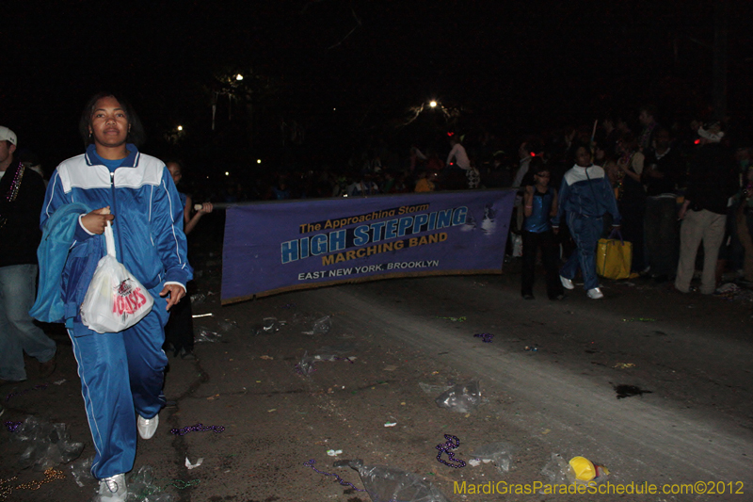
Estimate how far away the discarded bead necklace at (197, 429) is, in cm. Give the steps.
Endpoints: (170, 431), (224, 427)
Physical size: about 39.2 cm
Size in the image = sqrt((224 - 170)^2 + (431 - 427)^2) = 54 px
Focal length: about 590 px
Depth = focal length * physical size / size in the image = 590 * 39.2 / 54 = 428.3 cm
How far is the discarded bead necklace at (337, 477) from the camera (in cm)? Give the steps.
Endpoints: (307, 461), (361, 491)
Physical size: about 36.7 cm
Size in the image = sqrt((361 - 307)^2 + (491 - 461)^2) = 62 px
Depth = focal length * physical size / size in the image = 590 * 36.7 / 62 = 349.2 cm
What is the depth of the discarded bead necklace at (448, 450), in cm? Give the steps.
Endpoints: (451, 434), (451, 467)
Physical size: about 21.0 cm
Size in the image = 467 - 434 = 33 px
Depth = focal length * physical size / size in the image = 590 * 21.0 / 33 = 375.5 cm
